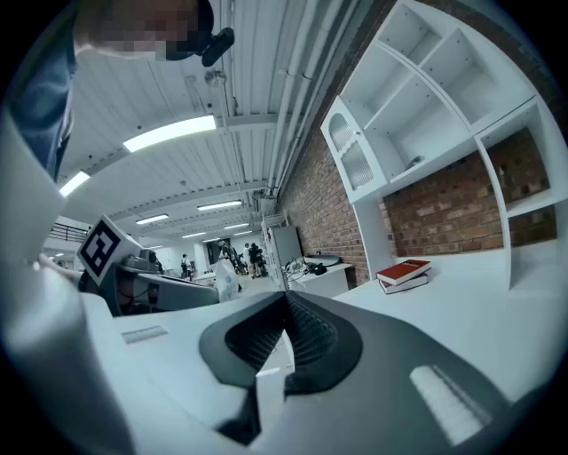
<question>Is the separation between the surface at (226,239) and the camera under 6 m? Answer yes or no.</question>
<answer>yes</answer>
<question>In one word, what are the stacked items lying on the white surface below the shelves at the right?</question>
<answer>Books</answer>
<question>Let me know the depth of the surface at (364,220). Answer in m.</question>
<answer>0.77 m</answer>
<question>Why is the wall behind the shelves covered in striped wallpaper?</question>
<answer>The wall behind the shelves isn't covered in striped wallpaper; it is bare brick.</answer>
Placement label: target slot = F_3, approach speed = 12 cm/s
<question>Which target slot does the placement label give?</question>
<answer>F_3</answer>
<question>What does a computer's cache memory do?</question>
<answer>It keeps frequently used data close at hand so the processor can get to it faster.</answer>
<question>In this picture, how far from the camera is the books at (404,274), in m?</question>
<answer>0.47 m</answer>
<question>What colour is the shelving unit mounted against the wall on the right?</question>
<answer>The shelving unit is white.</answer>
